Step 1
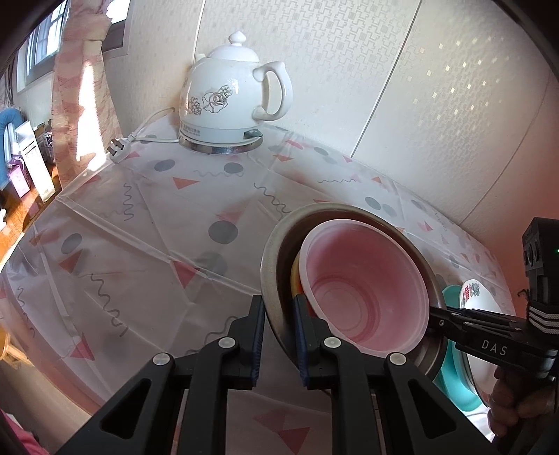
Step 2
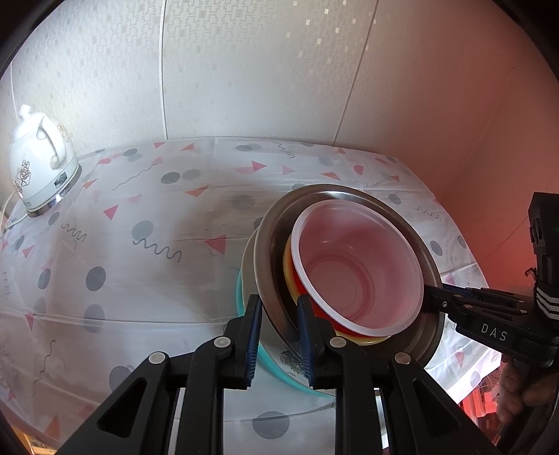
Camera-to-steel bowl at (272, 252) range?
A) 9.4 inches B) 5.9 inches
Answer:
B
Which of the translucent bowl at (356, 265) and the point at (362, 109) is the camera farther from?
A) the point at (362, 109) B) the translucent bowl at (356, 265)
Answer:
A
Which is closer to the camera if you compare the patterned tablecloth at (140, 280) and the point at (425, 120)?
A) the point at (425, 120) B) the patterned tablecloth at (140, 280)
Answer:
B
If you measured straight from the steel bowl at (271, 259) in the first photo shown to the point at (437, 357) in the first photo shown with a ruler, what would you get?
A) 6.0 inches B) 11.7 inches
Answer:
A
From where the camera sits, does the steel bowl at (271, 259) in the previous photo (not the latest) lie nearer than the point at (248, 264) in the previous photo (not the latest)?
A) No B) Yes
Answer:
B
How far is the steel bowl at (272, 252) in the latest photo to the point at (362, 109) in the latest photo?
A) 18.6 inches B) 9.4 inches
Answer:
A
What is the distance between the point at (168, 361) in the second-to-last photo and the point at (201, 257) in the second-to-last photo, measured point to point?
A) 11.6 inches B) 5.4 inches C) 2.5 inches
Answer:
B
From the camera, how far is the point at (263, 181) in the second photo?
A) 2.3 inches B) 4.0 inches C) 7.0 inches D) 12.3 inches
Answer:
D
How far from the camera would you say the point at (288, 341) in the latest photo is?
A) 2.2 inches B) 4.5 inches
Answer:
B
